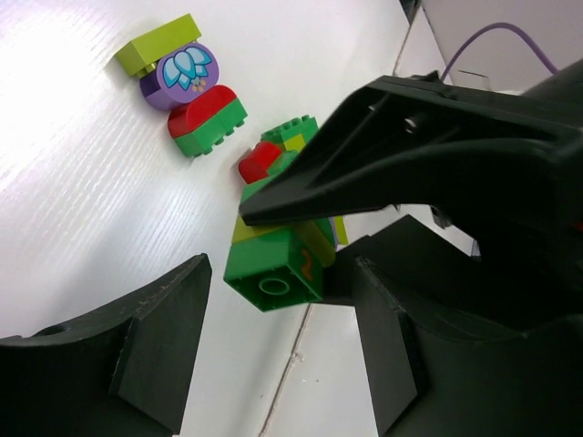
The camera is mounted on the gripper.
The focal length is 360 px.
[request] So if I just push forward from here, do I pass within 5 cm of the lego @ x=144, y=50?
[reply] No.
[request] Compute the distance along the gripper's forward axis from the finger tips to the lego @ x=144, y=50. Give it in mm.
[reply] 186 mm.
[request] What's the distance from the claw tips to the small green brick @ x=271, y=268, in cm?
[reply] 0.9 cm.
